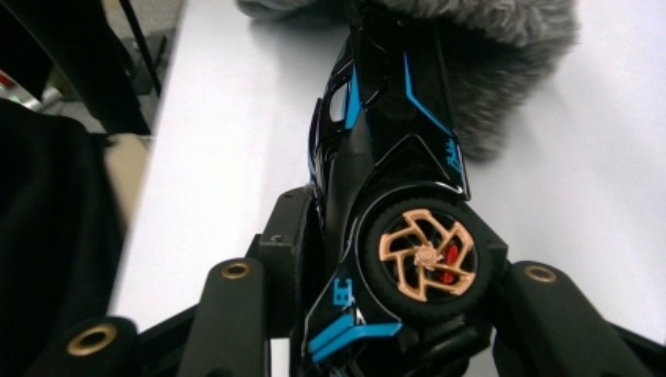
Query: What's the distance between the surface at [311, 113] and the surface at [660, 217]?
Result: Somewhere around 145 mm.
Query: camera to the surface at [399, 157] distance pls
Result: Estimated at 76 mm.
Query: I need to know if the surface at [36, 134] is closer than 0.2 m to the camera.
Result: no
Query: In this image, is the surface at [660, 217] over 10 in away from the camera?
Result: no
